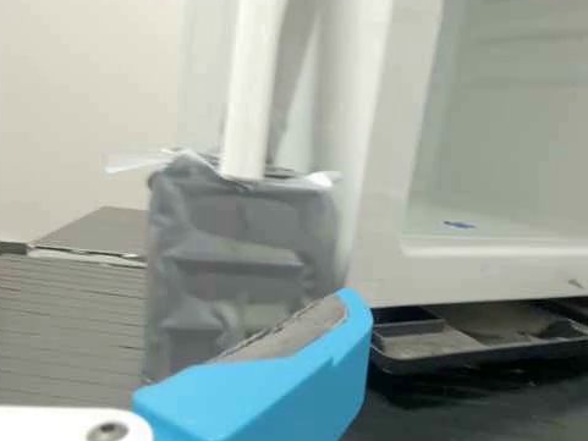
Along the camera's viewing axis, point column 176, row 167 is 9.7 inches out.
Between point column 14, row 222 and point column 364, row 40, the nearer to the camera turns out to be point column 364, row 40.
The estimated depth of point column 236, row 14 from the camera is 10.3 inches.
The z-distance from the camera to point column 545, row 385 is 12.6 inches.
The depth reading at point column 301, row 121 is 13.4 inches.
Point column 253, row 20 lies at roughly 10.1 inches from the camera.
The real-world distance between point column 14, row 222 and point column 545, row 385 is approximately 40.1 inches.
